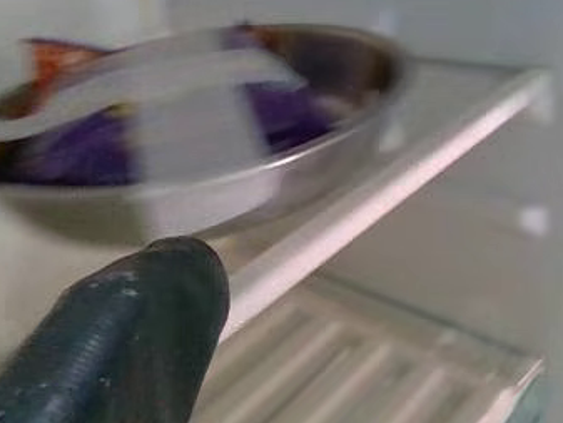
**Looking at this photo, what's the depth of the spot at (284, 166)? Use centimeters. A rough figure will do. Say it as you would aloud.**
Nineteen centimetres

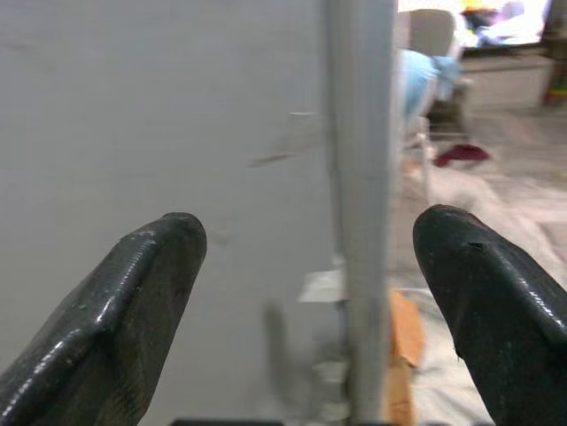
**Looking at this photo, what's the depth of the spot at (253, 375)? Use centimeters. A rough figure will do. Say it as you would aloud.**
Thirty-six centimetres

